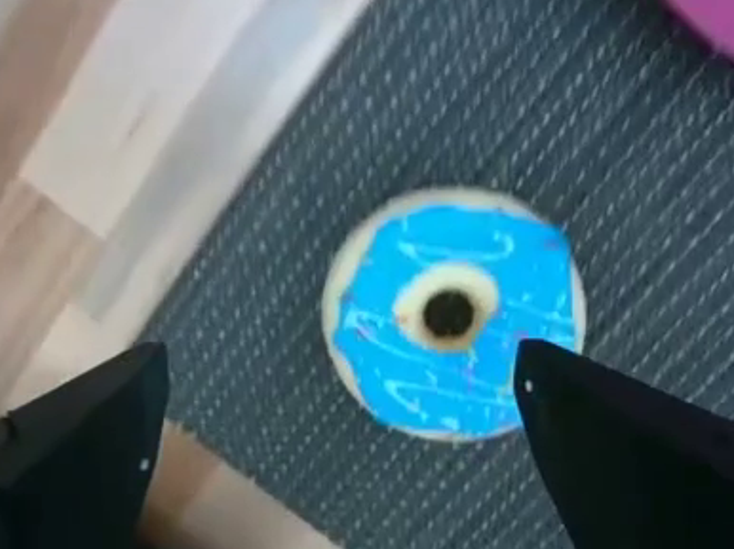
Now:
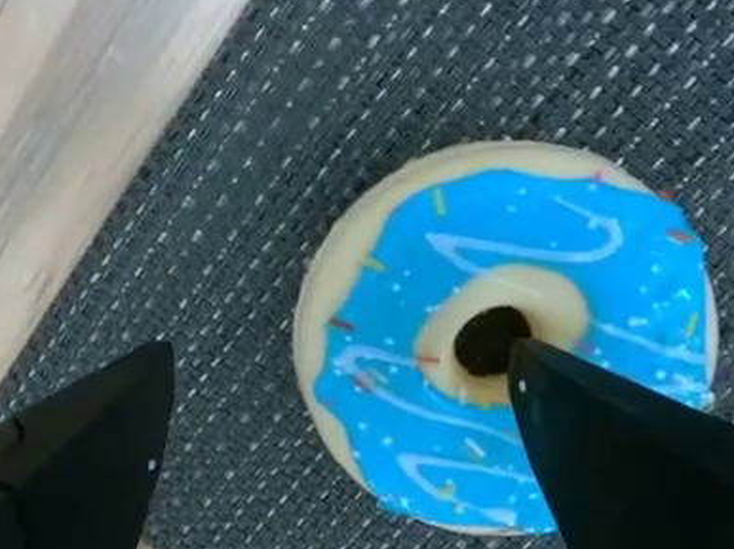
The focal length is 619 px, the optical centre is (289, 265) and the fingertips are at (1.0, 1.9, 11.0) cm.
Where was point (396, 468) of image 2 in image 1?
[383, 389]
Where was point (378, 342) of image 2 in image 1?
[370, 309]
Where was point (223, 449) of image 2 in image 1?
[276, 393]
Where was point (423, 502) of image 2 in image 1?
[400, 413]
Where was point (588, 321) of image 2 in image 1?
[499, 296]
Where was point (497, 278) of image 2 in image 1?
[443, 270]
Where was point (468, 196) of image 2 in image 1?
[424, 221]
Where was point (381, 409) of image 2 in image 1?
[373, 350]
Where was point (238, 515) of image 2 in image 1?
[285, 442]
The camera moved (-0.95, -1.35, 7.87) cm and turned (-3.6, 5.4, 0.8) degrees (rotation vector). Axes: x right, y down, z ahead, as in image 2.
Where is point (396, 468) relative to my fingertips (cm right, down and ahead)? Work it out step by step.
In image 1: (383, 389)
Lens distortion: small
With the camera's turn undone = (383, 389) rotated by (3.6, -5.4, -0.8) degrees = (325, 347)
Shift in y = 347 - 468 = -121 px
Pixels from centre = 347 - 265 = 82 px
Depth = (focal length · move down - pixels from centre · move ahead) / shift = (619 · (-1.35) - 82 · 7.87) / (-121) = (-835.65 - 645.34) / (-121) = -1480.99 / (-121) = 12.2 cm
Right of the camera = (x - centre x) · depth / focal length = (396 - 289) · 12.2 / 619 = 2.1 cm
Down from the camera = (y - centre y) · depth / focal length = (468 - 265) · 12.2 / 619 = 4.0 cm
From the fingertips = (right, down, depth) - fingertips = (2.1, 4.0, 12.2) - (1.0, 1.9, 11.0) = (1.1, 2.1, 1.2) cm
Between the fingers? no
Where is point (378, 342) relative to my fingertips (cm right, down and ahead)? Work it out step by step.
In image 1: (370, 309)
Lens distortion: small
With the camera's turn undone = (370, 309) rotated by (3.6, -5.4, -0.8) degrees = (311, 269)
Shift in y = 269 - 342 = -73 px
Pixels from centre = 269 - 265 = 4 px
Depth = (focal length · move down - pixels from centre · move ahead) / shift = (619 · (-1.35) - 4 · 7.87) / (-73) = (-835.65 - 31.48) / (-73) = -867.13 / (-73) = 11.9 cm
Right of the camera = (x - centre x) · depth / focal length = (378 - 289) · 11.9 / 619 = 1.7 cm
Down from the camera = (y - centre y) · depth / focal length = (342 - 265) · 11.9 / 619 = 1.5 cm
From the fingertips = (right, down, depth) - fingertips = (1.7, 1.5, 11.9) - (1.0, 1.9, 11.0) = (0.7, -0.4, 0.9) cm
Between the fingers? maybe
